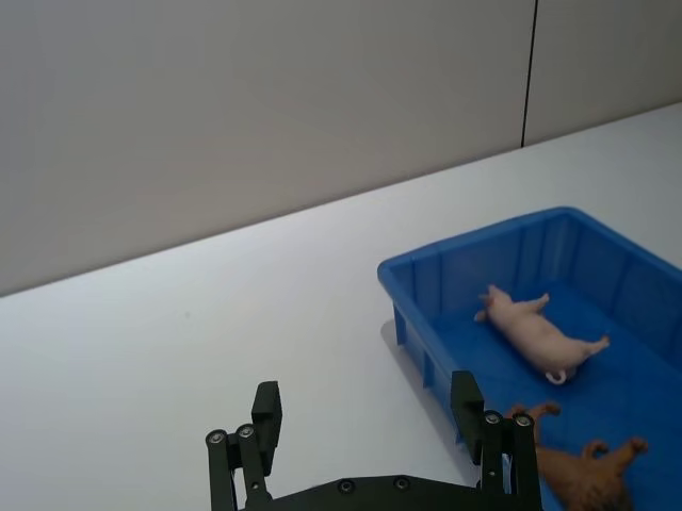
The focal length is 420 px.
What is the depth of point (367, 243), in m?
0.456
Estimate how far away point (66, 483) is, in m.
0.266
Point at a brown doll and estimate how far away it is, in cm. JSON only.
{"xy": [586, 481], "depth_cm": 21.0}
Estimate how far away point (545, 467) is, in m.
0.224
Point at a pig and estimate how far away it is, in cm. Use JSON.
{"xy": [555, 353], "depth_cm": 27.0}
